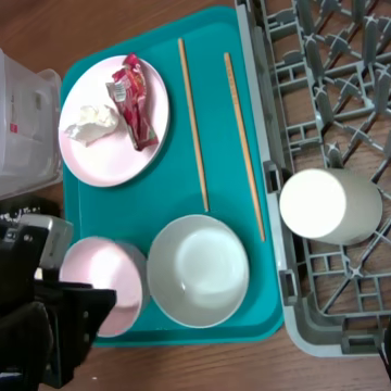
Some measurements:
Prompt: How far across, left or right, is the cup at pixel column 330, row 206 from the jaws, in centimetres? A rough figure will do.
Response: Approximately 9 cm right.

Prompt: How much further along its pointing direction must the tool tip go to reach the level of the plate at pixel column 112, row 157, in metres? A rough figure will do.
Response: Close to 0.40 m.

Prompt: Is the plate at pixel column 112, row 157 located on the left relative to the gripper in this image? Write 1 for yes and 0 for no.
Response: 1

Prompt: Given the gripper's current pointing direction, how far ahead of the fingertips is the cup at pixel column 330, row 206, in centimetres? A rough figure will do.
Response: 18 cm along the approach axis.

